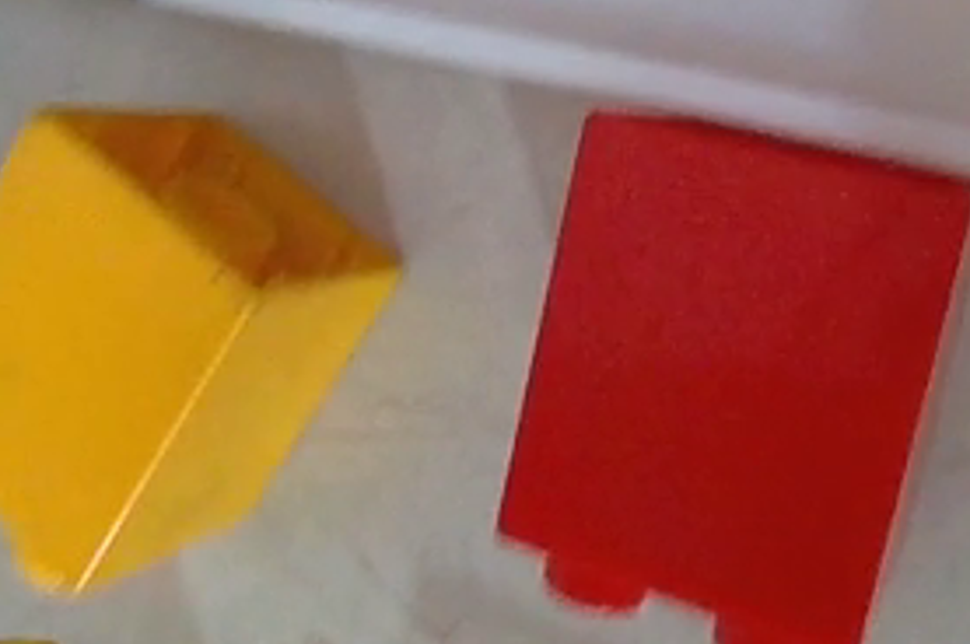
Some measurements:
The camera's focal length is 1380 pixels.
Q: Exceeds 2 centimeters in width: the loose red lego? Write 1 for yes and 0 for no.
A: 1
